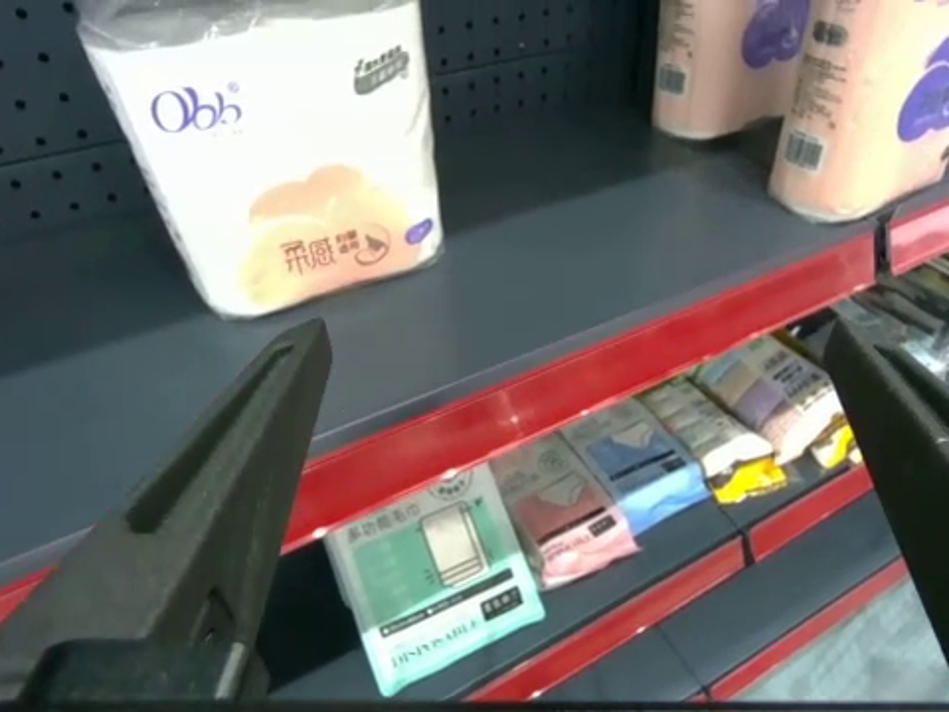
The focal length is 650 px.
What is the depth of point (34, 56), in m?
0.430
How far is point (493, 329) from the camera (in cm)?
39.0
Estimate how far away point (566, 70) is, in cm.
61.7
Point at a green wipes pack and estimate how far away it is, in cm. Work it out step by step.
Location: (439, 590)
Endpoints: (355, 612), (518, 547)
Size in pixels = √((518 - 355)² + (612 - 547)²) = 175 px
True size ≈ 17.4 cm
Distance = focal length × true size / size in pixels = 650 × 17.4 / 175 = 64.6 cm
